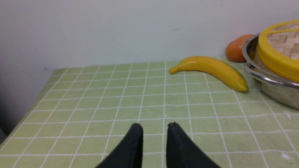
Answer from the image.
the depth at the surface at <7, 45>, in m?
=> about 0.533 m
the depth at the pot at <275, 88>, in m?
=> about 0.339 m
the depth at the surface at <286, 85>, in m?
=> about 0.311 m
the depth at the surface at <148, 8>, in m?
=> about 0.475 m
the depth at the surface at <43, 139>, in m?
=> about 0.351 m
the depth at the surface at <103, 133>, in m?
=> about 0.340 m
